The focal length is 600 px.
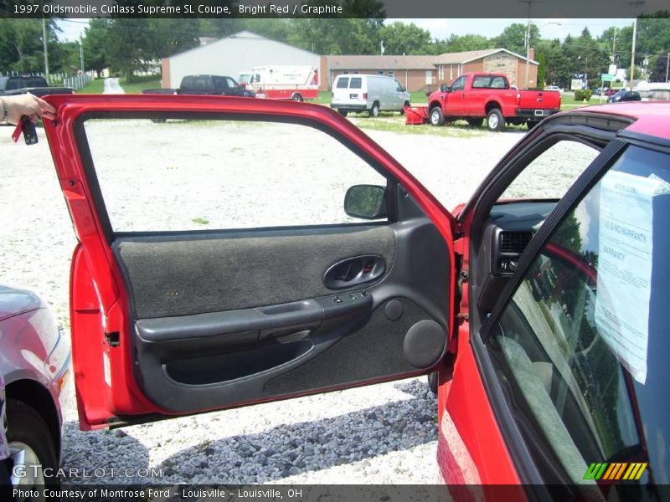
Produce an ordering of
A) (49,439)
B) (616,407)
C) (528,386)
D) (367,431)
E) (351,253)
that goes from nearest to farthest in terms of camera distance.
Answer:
(616,407) → (528,386) → (49,439) → (351,253) → (367,431)

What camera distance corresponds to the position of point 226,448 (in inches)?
125

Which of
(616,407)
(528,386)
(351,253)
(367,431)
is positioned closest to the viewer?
(616,407)

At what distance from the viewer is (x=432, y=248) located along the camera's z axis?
8.86 feet

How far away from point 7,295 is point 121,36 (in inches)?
2483

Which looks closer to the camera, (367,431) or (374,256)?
(374,256)

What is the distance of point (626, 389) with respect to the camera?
1281mm

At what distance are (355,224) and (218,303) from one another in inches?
30.8

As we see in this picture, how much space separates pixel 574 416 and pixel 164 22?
67.5 m

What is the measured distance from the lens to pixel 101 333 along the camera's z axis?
2.49m

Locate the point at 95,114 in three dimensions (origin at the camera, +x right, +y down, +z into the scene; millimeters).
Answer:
(-915, -522, 2285)

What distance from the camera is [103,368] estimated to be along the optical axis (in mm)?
2496

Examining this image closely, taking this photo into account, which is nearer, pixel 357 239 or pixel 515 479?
pixel 515 479

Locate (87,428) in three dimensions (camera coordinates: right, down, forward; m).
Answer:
(-1.03, 0.74, 2.50)

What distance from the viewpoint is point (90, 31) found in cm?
7019

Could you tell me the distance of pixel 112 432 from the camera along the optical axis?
332 cm

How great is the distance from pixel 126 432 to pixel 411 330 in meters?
1.74

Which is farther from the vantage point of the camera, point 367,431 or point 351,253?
point 367,431

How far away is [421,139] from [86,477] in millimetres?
16885

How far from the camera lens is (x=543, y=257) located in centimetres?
174

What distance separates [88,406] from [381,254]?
55.5 inches

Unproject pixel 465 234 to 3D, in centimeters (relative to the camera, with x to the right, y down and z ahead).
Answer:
(60, -7, 275)

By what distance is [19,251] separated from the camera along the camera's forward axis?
6.71 meters
